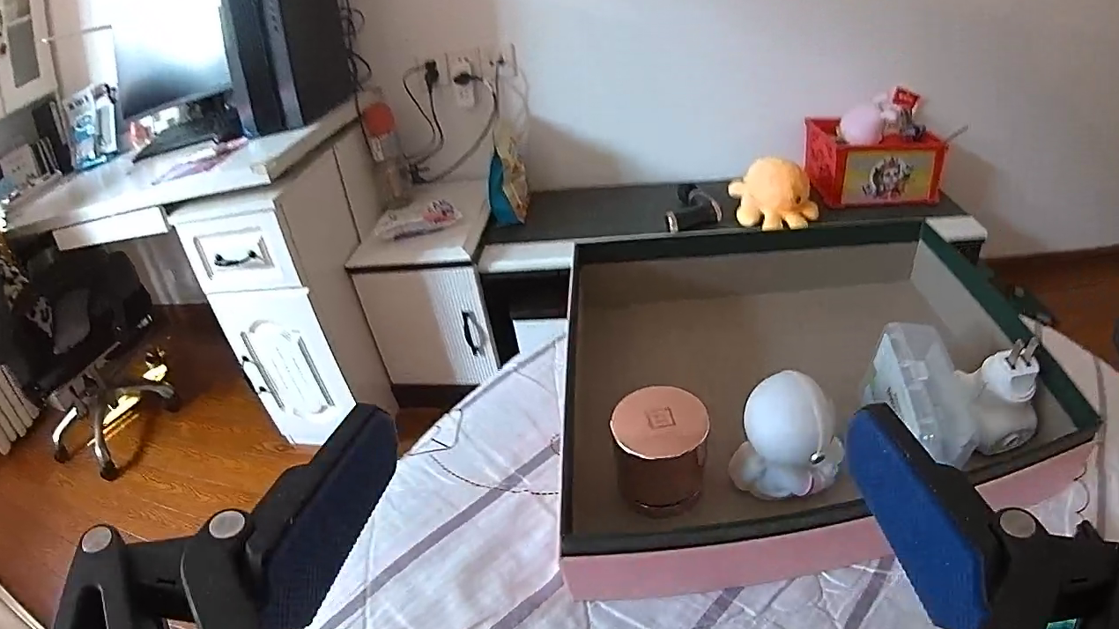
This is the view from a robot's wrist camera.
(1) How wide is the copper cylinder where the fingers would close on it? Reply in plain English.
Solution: Side to side, the width of the copper cylinder is about 4.0cm.
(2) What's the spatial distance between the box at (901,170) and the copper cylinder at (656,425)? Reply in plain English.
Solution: From the box at (901,170) to the copper cylinder at (656,425) it is 118.6cm.
